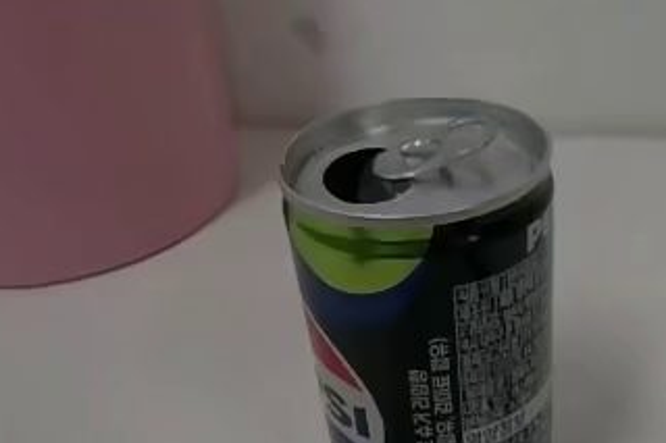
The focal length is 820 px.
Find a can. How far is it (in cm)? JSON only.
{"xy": [425, 267], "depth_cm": 14.0}
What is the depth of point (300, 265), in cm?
15.3
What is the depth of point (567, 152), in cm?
38.0
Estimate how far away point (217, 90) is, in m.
0.359
